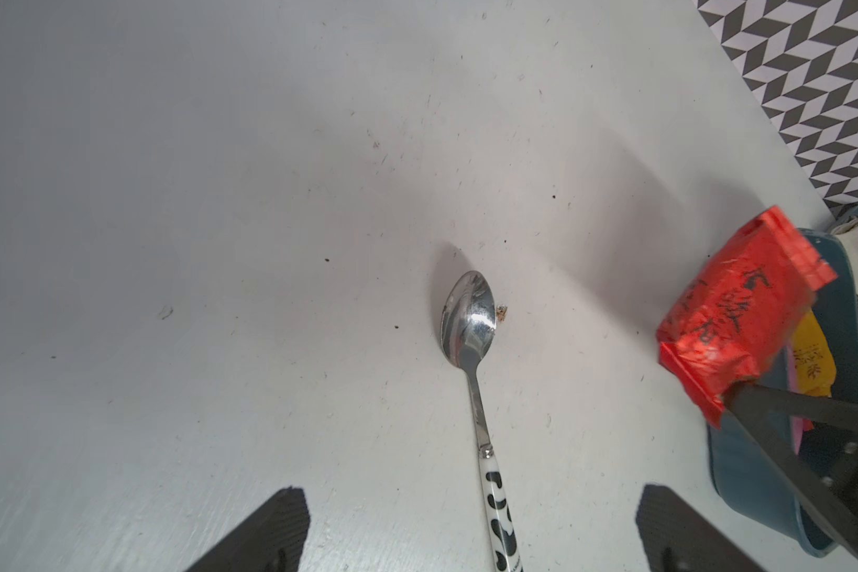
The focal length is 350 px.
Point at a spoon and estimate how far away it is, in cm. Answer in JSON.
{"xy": [469, 310], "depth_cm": 18.4}
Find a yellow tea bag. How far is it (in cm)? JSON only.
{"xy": [811, 351], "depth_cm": 34.0}
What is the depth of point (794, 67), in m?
0.41
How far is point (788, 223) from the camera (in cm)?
21.5
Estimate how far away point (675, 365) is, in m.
0.20
